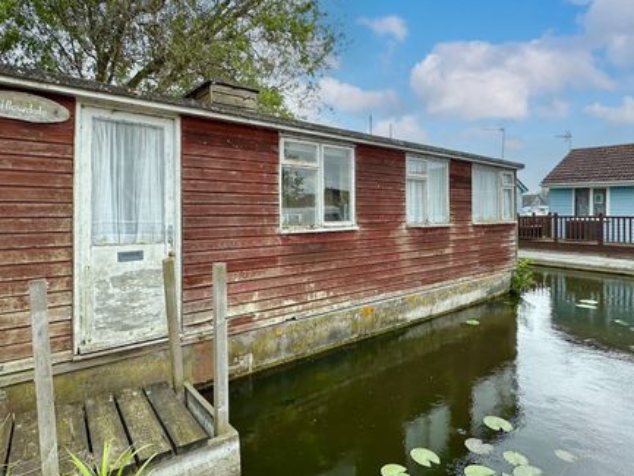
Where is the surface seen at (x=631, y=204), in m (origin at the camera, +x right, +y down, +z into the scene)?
(11.08, -1.27, 14.99)

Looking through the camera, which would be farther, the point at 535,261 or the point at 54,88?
the point at 535,261

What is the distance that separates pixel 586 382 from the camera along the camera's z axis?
15.7ft

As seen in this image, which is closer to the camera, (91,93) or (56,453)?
(56,453)

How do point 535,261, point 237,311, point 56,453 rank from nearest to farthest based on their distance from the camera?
point 56,453, point 237,311, point 535,261

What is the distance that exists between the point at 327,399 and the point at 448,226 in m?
4.59

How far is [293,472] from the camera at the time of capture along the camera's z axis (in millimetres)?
3049

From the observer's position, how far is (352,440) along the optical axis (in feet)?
11.5

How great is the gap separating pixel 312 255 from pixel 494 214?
5512 mm

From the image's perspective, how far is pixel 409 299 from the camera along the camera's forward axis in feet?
22.8

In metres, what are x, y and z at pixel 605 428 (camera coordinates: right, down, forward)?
(2.49, 1.64, 3.81)

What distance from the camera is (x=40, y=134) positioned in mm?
2993

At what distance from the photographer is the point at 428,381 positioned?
4766 millimetres

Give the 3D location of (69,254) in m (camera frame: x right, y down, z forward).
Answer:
(-2.09, 0.13, 3.19)

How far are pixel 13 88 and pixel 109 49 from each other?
280 inches

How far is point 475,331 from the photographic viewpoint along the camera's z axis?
6702 mm

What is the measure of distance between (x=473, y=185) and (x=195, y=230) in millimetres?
6306

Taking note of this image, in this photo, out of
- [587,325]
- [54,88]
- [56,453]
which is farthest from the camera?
[587,325]

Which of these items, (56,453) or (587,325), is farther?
(587,325)

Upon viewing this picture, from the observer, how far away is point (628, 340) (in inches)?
248

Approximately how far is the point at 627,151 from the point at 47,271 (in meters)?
19.6

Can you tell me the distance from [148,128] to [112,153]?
0.43 meters

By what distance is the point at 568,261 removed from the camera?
12659mm
